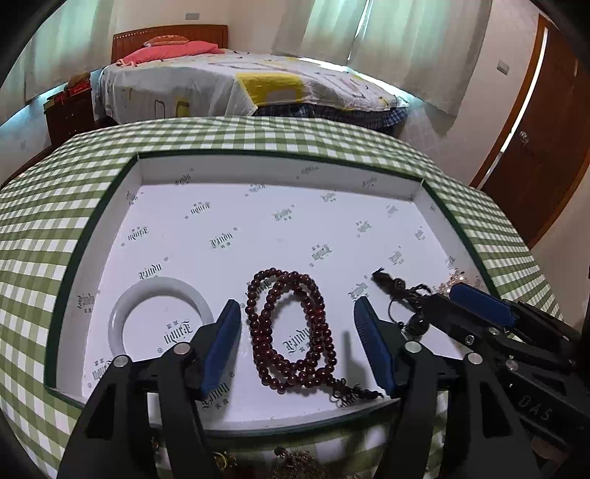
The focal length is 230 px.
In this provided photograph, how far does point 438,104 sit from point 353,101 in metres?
0.86

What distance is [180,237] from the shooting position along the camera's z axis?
155mm

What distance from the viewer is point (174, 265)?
13.9 cm

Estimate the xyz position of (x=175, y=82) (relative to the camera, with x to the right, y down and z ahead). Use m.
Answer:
(-0.364, -0.486, 0.464)

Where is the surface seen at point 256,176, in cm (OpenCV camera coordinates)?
(-4.0, -6.8, 21.2)

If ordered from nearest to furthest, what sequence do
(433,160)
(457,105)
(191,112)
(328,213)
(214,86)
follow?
(328,213) → (214,86) → (191,112) → (457,105) → (433,160)

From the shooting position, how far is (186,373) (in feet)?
0.20

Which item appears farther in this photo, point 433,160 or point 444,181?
point 433,160

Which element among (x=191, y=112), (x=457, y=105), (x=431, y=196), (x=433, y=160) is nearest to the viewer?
(x=431, y=196)

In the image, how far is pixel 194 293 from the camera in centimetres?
12.2

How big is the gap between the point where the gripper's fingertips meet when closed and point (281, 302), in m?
0.01

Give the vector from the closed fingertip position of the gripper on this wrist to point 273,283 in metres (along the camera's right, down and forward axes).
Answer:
(-0.016, -0.010, 0.018)

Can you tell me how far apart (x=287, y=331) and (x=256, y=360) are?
28mm

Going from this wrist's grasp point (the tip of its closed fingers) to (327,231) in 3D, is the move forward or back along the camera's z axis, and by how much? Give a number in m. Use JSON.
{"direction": "forward", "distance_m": 0.062}

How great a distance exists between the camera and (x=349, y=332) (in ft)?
0.45

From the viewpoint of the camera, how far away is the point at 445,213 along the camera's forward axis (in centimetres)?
21.5

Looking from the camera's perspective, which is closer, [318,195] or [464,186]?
[318,195]

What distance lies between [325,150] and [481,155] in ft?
5.23

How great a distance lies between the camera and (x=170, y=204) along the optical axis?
6.87 inches

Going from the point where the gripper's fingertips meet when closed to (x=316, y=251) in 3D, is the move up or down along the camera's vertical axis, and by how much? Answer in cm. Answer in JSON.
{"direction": "up", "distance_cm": 3.1}

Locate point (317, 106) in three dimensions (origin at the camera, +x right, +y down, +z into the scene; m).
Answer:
(0.062, -0.438, 0.611)

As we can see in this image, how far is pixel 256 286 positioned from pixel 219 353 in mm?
56

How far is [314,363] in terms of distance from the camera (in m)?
0.11

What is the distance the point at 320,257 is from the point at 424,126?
1.68 metres

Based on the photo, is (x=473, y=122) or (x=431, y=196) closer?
(x=431, y=196)

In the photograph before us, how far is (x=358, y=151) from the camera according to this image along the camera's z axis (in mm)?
320

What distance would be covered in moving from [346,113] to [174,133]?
0.71m
